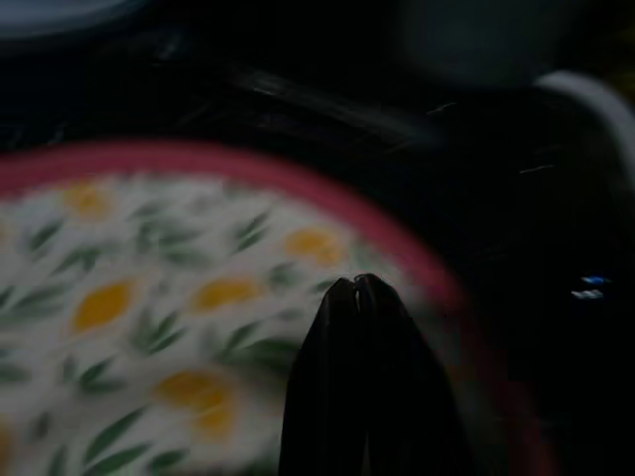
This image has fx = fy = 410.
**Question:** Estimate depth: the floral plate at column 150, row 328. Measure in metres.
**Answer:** Maybe 0.124 m.

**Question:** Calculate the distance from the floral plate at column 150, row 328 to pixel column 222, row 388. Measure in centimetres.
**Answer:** Approximately 3.0 cm.

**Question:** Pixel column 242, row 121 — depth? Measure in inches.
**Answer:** Its depth is about 8.5 in.

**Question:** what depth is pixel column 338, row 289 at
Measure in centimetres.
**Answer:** About 9.0 cm from the camera.

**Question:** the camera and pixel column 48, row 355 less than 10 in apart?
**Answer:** yes

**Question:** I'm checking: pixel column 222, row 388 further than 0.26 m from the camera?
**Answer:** no

